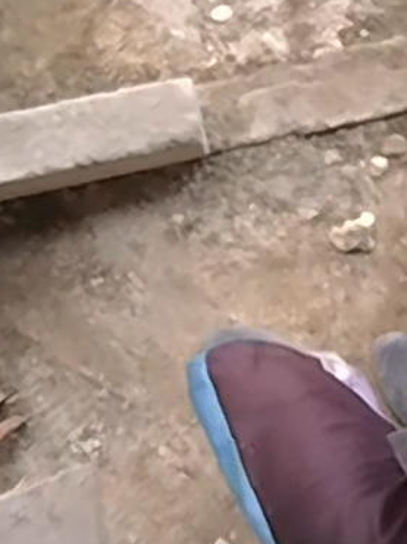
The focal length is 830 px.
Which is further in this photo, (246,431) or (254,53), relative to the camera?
(254,53)

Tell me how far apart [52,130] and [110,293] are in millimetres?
361

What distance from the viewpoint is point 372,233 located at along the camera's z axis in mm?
1390

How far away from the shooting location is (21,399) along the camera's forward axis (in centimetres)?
145.6

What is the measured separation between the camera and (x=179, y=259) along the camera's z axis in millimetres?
1432

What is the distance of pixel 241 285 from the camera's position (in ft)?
4.664

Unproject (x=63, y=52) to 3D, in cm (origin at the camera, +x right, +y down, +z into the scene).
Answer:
(-24.8, -39.1, 145.6)

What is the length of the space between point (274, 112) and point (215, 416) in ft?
2.247

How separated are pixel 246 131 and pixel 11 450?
658 mm

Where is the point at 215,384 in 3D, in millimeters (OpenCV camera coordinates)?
(13, 107, 842)

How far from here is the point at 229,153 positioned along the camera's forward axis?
1.385m

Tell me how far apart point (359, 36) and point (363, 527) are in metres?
0.996

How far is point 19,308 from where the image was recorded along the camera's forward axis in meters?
1.457

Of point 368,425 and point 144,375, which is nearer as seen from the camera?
point 368,425

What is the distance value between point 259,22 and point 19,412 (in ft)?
2.558

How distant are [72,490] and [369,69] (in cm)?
83.3

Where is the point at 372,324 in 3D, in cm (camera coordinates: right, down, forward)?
(28.1, 8.4, 138.4)

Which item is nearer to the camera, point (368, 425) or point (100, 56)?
point (368, 425)

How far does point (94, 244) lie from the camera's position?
1445mm

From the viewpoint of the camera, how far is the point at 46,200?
1435 millimetres

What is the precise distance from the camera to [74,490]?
1.393 metres
